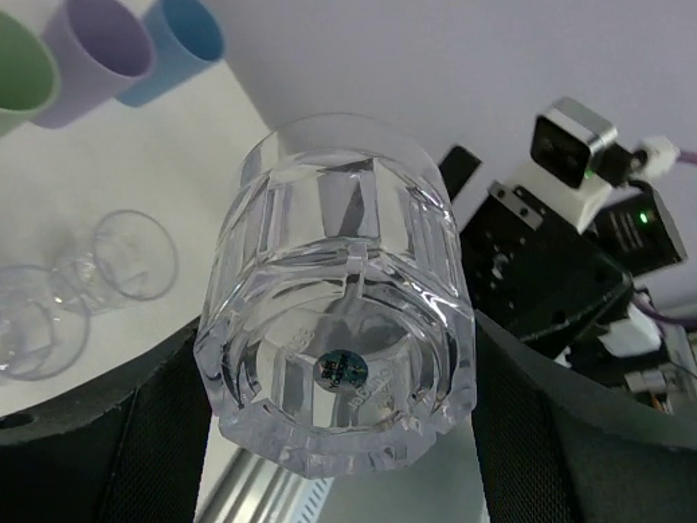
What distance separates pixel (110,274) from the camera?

523 mm

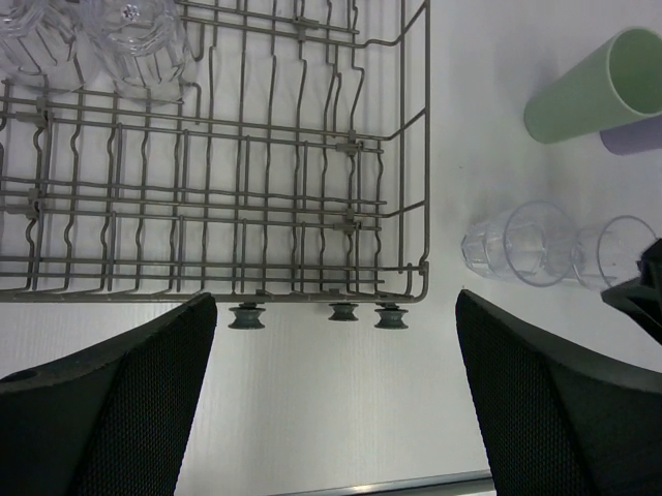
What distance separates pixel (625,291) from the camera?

336 mm

